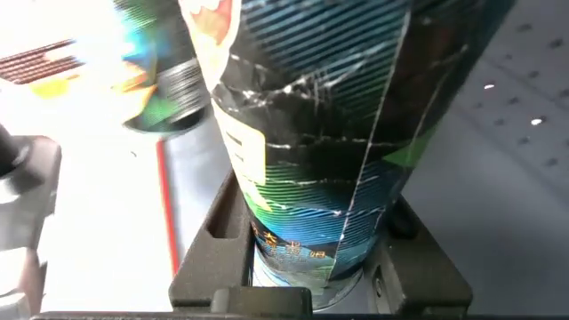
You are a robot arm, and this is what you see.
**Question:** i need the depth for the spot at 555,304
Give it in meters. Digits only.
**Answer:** 0.176

